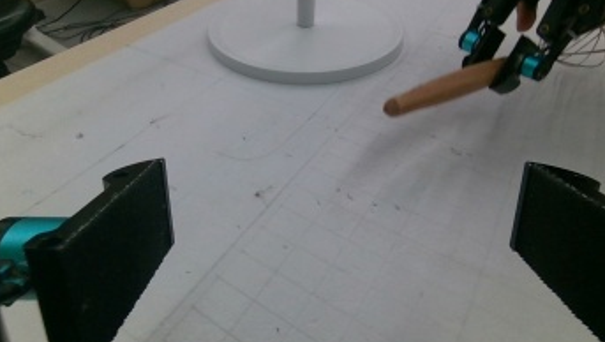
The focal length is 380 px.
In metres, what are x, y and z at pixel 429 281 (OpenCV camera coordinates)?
(0.069, 0.060, 0.209)

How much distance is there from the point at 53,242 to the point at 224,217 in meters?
0.179

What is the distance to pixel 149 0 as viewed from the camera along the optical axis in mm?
2110

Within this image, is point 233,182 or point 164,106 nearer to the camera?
point 233,182

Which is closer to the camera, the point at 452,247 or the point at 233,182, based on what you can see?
the point at 452,247

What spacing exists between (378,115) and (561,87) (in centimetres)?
18.4

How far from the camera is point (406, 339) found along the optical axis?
0.187 m

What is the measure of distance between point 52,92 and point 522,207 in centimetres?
37.9

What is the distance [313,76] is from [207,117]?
10.2 centimetres

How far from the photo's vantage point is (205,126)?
30.5cm

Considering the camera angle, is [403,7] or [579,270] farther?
[403,7]

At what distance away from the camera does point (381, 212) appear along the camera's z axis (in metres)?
0.243

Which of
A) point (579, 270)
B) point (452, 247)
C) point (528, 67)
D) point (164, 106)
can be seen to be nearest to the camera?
point (579, 270)

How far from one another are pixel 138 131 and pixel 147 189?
0.773 feet

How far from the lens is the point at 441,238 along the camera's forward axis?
22.8 cm

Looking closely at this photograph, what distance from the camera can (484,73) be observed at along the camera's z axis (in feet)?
0.868

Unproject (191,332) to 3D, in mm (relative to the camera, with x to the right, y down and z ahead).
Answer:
(-54, 78, 188)

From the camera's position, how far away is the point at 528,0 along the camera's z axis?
283 mm

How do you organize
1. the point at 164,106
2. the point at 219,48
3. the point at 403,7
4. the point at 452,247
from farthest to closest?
the point at 403,7, the point at 219,48, the point at 164,106, the point at 452,247

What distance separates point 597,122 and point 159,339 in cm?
35.8

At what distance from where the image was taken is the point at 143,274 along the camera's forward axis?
8.5cm

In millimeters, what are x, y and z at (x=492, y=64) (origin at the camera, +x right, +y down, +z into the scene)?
(135, -76, 268)

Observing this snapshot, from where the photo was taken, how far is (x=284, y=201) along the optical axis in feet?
0.815
